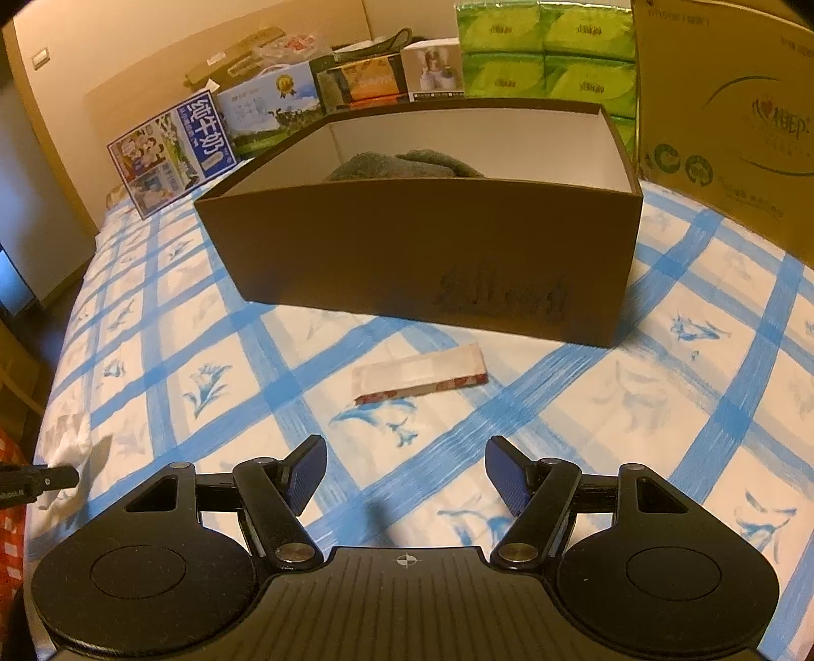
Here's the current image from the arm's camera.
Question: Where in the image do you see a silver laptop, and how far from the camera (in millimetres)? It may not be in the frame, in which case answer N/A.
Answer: N/A

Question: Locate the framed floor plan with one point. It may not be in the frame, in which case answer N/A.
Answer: N/A

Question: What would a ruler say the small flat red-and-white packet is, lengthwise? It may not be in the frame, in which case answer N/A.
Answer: I'd put the small flat red-and-white packet at 91 mm.

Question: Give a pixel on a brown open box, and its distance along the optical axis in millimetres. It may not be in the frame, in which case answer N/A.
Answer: (433, 244), 232 mm

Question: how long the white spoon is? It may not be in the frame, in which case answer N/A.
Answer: N/A

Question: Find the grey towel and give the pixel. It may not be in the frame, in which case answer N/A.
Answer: (407, 162)

